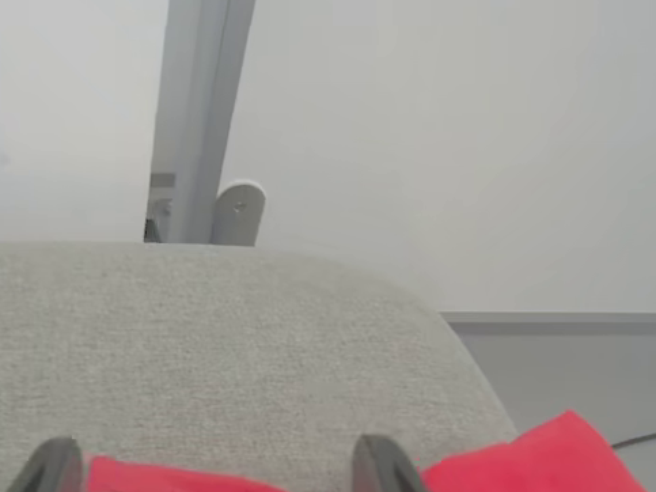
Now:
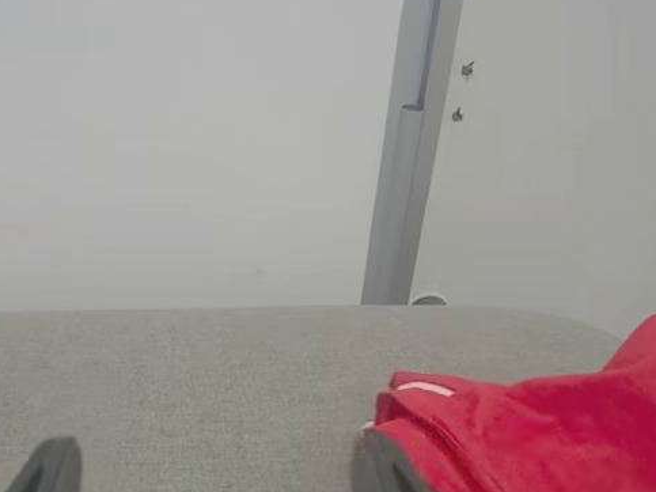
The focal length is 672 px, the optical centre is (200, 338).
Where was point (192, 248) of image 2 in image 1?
out of view
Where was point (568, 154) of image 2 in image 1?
[414, 11]
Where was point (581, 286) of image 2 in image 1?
[406, 165]
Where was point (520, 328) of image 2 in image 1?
[315, 302]
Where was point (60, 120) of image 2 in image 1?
out of view
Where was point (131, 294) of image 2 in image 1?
out of view
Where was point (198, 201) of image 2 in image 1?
out of view
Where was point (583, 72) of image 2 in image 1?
out of view
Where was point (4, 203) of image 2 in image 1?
out of view
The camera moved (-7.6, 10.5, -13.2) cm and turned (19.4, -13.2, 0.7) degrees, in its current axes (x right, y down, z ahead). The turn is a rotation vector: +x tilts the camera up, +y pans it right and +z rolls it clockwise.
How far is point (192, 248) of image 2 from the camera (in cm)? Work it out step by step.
Match in image 1: out of view, so can't triangulate
Estimated depth ~ 62.5 cm
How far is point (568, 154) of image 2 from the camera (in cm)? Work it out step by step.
Match in image 1: (414, 11)
Lens distortion: small
With the camera's turn undone = (414, 11) rotated by (-19.4, 13.2, -0.7) degrees = (566, 240)
Disparity in y = 240 - 154 = 86 px
Pixels from centre = 240 - 338 = -98 px
Depth = (focal length * move down - pixels from centre * move ahead) / disparity = (672 * 10.5 - (-98) * (-13.2)) / 86 = (7056 - 1293.6) / 86 = 5762.4 / 86 = 67.0 cm
